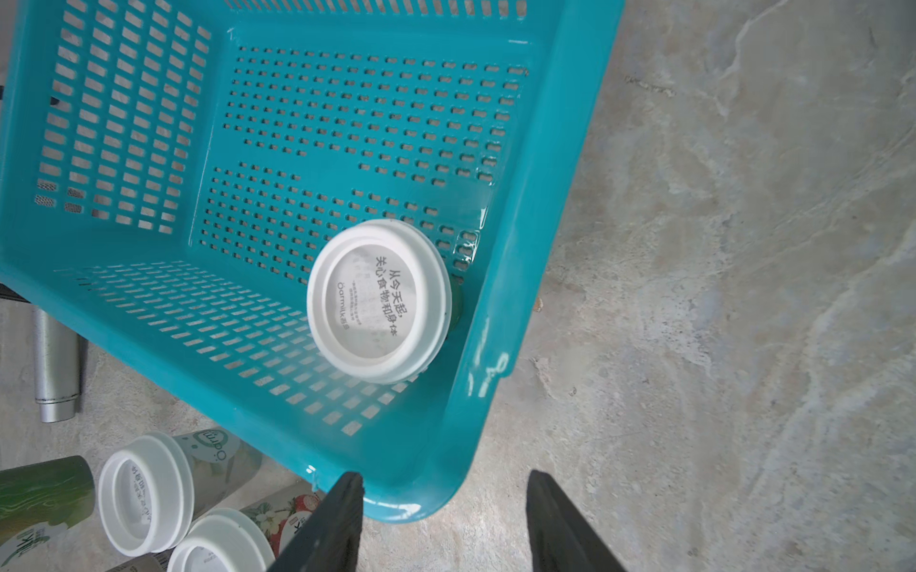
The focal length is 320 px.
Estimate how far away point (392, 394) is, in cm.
16.7
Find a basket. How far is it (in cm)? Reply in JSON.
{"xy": [236, 127], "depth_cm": 29.0}
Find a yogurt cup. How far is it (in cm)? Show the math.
Location: (379, 299)
Edge pixels: (308, 289), (452, 311)
Apparent span = √((452 − 308)² + (311 − 289)²) = 146 px
Actual span ≈ 7.1 cm
Depth = focal length × actual span ÷ apparent span = 320 × 7.1 ÷ 146 = 15.6 cm
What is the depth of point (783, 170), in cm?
16.0
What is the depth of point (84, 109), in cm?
23.6
